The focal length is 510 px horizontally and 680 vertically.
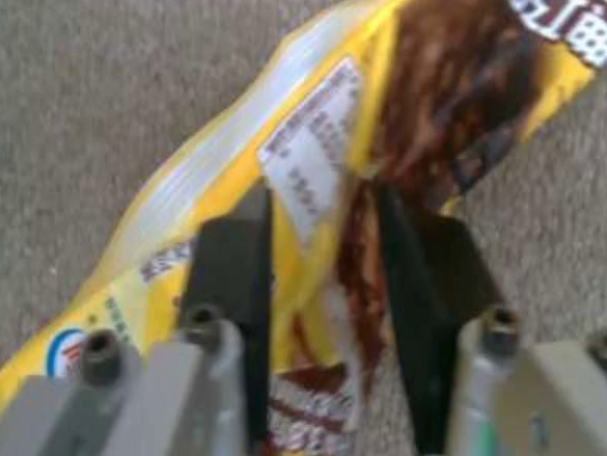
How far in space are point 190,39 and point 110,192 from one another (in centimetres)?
9.2

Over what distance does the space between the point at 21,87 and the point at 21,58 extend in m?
0.016

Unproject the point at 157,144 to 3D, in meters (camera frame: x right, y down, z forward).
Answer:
(-0.096, -0.041, 0.320)

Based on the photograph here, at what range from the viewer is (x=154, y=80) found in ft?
1.058

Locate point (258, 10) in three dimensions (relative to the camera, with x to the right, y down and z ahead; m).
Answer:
(-0.029, -0.105, 0.317)

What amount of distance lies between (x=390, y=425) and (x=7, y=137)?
295 millimetres

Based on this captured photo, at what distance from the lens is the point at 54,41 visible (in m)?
0.336

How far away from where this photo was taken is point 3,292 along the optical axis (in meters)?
0.337

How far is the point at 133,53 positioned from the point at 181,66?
3.5 centimetres

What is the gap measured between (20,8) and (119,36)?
8.3 cm

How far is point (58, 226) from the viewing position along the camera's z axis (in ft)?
1.086

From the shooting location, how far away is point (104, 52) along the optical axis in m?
0.329

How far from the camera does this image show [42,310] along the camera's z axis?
1.085ft

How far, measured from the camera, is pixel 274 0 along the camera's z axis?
12.48 inches

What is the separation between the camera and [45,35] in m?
0.338

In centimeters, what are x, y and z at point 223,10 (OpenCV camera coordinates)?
(-5.3, -10.6, 32.0)

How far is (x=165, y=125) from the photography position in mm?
319

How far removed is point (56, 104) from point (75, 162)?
35mm
